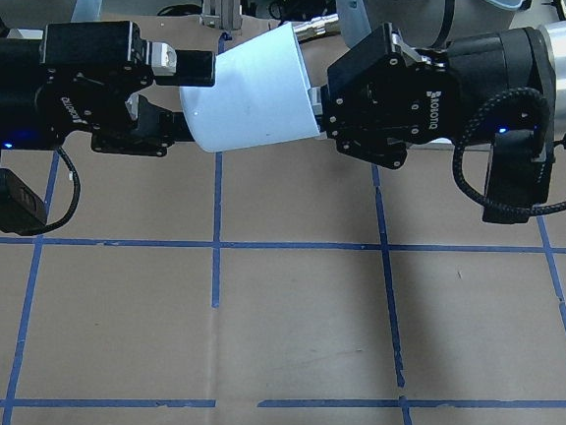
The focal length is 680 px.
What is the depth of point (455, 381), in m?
0.881
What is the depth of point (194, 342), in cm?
89.4
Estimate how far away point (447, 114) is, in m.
0.484
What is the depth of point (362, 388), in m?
0.871
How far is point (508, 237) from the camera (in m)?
0.995
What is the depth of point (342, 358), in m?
0.889
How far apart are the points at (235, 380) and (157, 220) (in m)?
0.273
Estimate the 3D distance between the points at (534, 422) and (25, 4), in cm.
86.4
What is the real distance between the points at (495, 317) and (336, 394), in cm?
25.3
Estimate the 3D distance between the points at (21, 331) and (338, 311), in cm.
41.9
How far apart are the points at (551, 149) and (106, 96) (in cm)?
28.4
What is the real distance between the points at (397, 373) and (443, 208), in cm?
29.0
